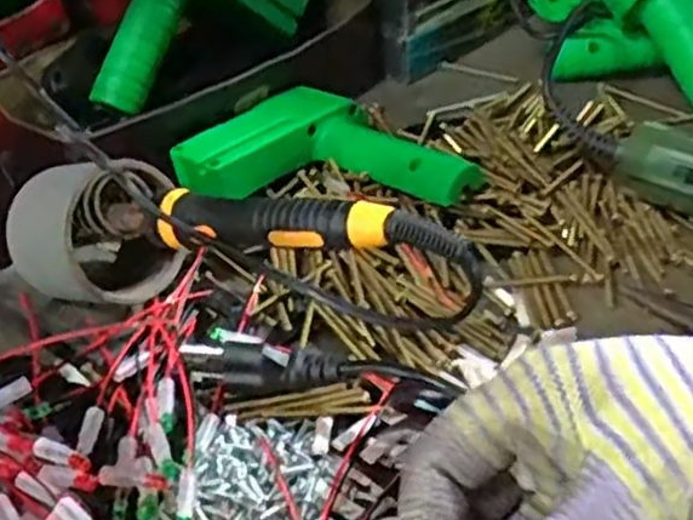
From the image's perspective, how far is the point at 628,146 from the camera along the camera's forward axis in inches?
17.24

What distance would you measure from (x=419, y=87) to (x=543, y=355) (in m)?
0.356

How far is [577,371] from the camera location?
246mm

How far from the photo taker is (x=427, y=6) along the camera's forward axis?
1.821ft

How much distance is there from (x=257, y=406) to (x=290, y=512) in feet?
0.181

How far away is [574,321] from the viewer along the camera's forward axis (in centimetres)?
40.3

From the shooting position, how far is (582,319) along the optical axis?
1.332 ft

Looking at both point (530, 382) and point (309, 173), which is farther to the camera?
point (309, 173)

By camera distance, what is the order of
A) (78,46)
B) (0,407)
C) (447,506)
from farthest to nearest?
(78,46) > (0,407) > (447,506)

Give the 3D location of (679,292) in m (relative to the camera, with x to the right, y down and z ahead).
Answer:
(0.161, 0.016, 0.411)

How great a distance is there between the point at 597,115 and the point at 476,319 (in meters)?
0.214

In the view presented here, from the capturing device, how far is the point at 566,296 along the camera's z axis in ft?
1.359

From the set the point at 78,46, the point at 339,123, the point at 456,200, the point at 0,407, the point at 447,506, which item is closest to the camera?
the point at 447,506

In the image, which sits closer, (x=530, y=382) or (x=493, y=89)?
(x=530, y=382)

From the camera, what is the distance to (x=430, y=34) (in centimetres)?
57.5

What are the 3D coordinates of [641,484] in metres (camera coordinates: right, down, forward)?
(0.077, 0.059, 0.222)

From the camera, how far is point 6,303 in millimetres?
406

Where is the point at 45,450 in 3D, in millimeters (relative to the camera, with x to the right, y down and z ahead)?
(-114, 72, 315)

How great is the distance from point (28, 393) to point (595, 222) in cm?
29.4

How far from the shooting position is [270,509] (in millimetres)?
325

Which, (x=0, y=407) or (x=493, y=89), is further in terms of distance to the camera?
(x=493, y=89)

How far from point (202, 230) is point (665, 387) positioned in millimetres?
179

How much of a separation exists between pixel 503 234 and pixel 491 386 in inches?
7.91
